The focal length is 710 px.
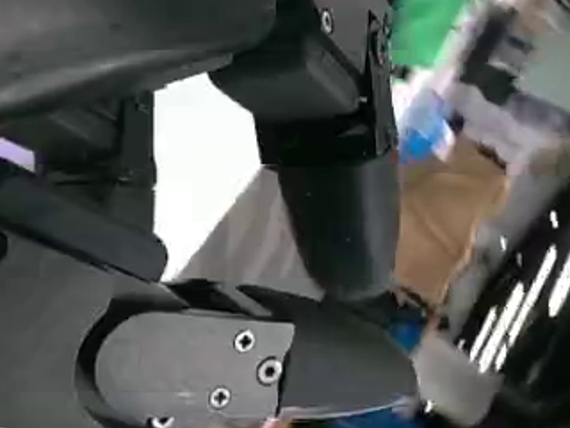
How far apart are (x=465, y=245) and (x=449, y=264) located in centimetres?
4.9

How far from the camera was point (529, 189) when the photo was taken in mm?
5723

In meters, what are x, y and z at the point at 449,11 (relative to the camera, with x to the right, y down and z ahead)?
(0.200, -0.247, 0.855)

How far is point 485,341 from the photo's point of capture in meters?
5.637

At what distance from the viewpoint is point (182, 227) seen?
0.726m

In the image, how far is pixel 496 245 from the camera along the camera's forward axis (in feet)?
18.903

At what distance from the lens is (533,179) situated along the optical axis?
18.767 ft

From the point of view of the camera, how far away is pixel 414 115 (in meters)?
1.265

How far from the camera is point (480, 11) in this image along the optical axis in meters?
1.476

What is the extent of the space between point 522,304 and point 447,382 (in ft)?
2.865

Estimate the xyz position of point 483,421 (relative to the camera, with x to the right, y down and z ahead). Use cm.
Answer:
(159.1, 167.2, 559.1)

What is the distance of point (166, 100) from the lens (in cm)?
53.3

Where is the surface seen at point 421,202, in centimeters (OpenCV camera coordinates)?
(27.1, -2.3, 140.4)

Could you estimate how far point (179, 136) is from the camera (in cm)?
59.1
